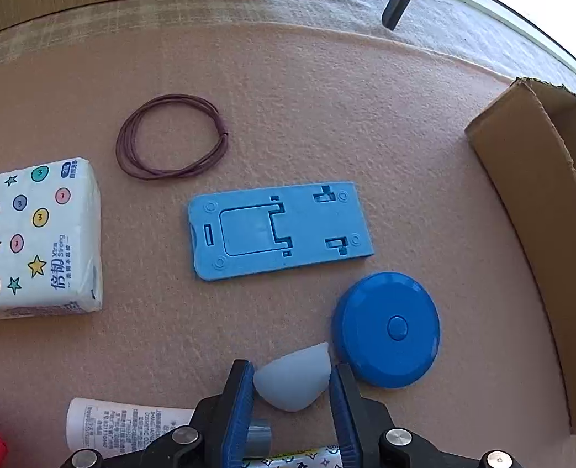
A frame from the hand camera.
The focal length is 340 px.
The white tube @ column 124, row 424 is less than 6.3 in from camera, true?
Answer: yes
Of the tissue pack @ column 16, row 240 and the round blue tape measure @ column 386, row 330, which lies nearer to the camera?
Answer: the tissue pack
Compare the depth of the pale blue egg-shaped sponge @ column 294, row 383 and the spot at column 431, row 252. Which is farther?
Answer: the spot at column 431, row 252
